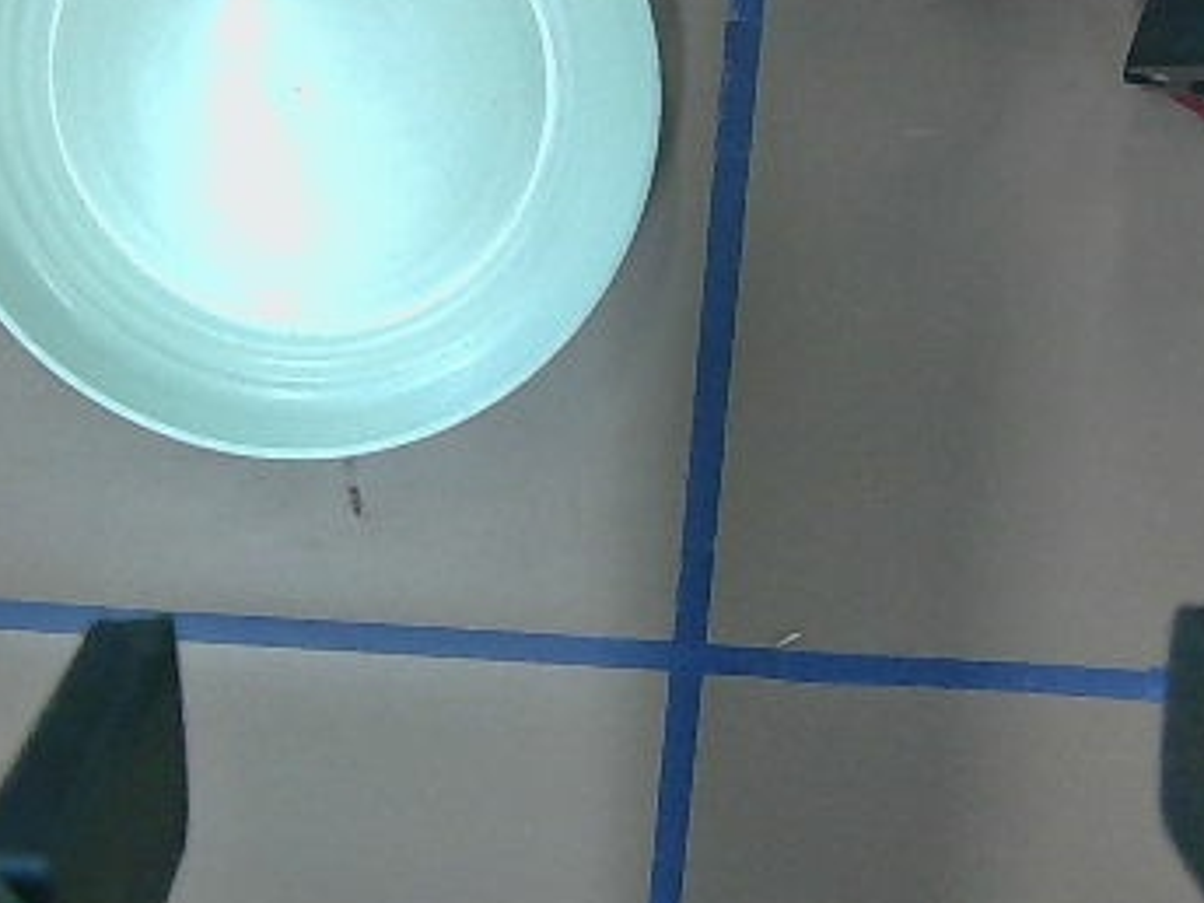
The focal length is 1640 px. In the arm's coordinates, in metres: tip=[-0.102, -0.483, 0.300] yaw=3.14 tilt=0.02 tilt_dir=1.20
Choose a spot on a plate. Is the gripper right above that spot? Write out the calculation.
Plate: pixel (281, 43)
Where the gripper would land: (629, 155)
Error right in the picture ≈ -0.093 m
Error up in the picture ≈ 0.030 m
Picture right, in the arm's axes = (cos(yaw), sin(yaw)) = (cos(3.14), sin(3.14)) = (-1.000, 0.002)
Picture up, in the arm's axes = (-sin(yaw), cos(yaw)) = (-0.002, -1.000)
Move = error right · picture right + error up · picture up = -0.093 · (-1.000, 0.002) + 0.030 · (-0.002, -1.000) = (0.093, -0.030) m
Target = tip + move = (-0.102, -0.483) + (0.093, -0.030) = (-0.009, -0.513) m
Length of the move = √(0.093² + (-0.030)²) = 0.098 m
Lined up (within 0.02 m)? 0.098 ≥ 0.02, so no
